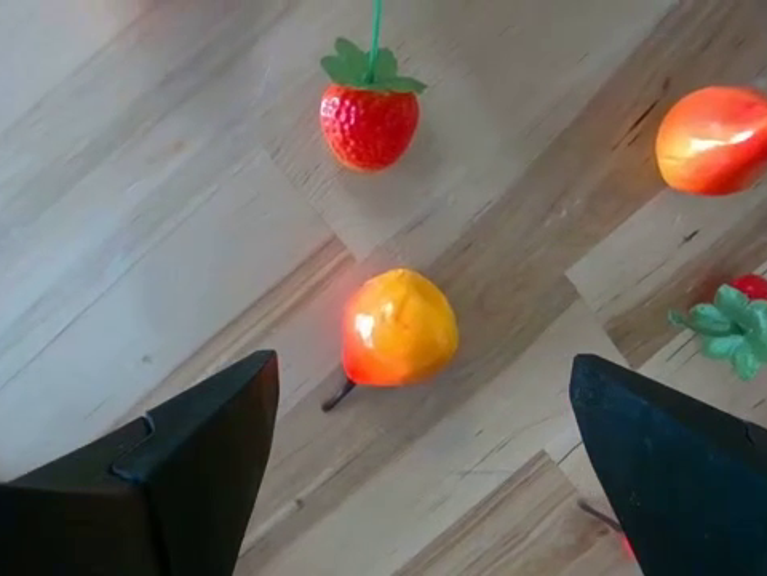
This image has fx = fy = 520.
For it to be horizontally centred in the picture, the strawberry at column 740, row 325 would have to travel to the left.
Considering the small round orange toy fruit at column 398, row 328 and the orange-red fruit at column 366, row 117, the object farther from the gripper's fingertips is the orange-red fruit.
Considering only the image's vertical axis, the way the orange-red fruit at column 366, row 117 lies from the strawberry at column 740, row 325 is up.
